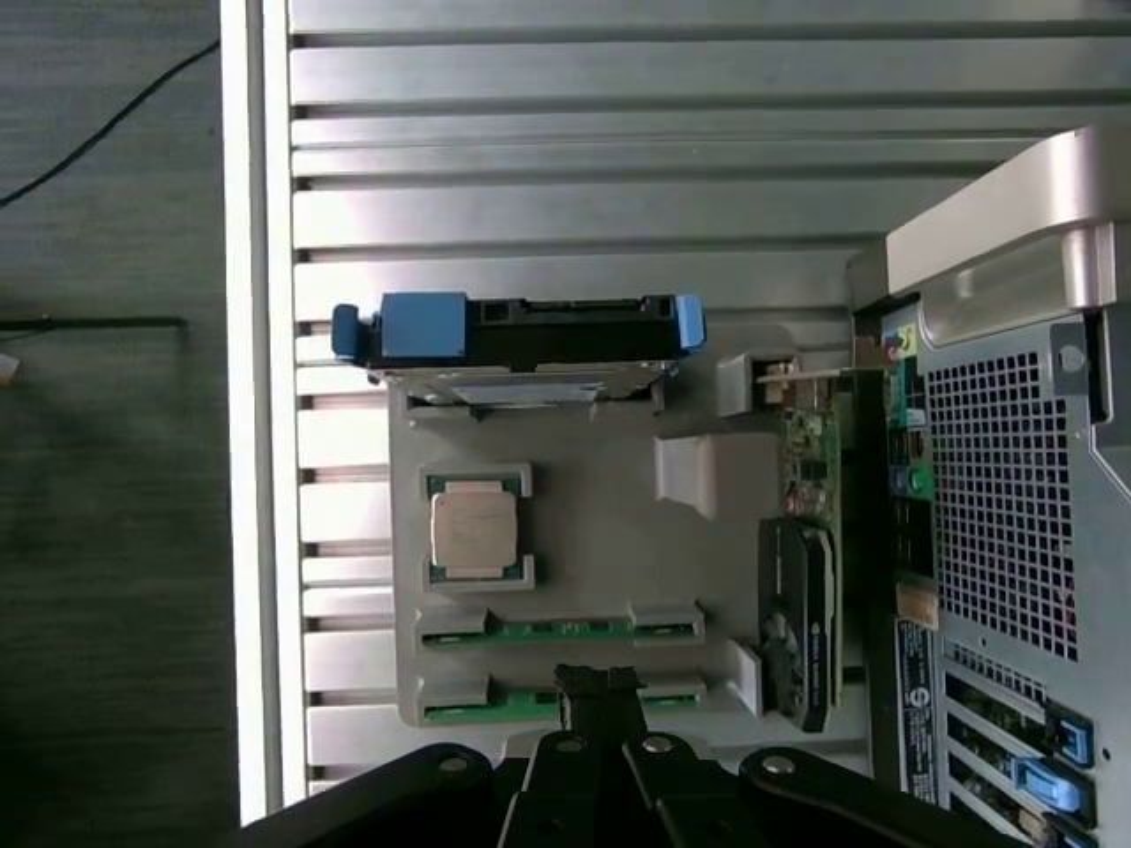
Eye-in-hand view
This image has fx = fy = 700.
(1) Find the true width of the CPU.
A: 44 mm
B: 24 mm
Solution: A
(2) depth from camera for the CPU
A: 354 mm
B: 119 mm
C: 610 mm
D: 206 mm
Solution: A
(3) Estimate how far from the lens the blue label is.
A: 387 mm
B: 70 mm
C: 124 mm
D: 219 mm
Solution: D
